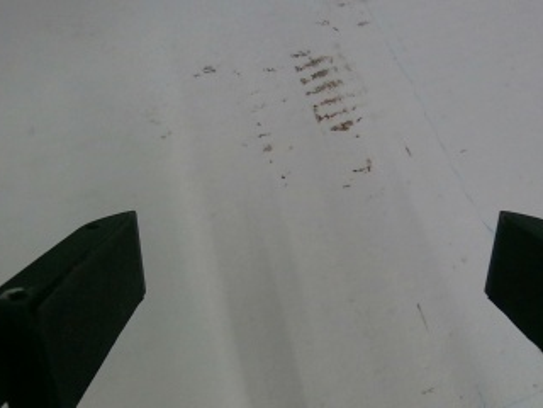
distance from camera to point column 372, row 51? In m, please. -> That's 0.276 metres.
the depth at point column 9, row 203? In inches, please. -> Point column 9, row 203 sits about 9.0 inches away.
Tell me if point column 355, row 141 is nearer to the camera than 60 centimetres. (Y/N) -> Y
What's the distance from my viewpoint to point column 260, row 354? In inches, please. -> That's 8.0 inches.
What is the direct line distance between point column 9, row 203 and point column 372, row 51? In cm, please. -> It comes to 26.7 centimetres.
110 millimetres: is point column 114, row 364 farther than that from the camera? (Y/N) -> Y
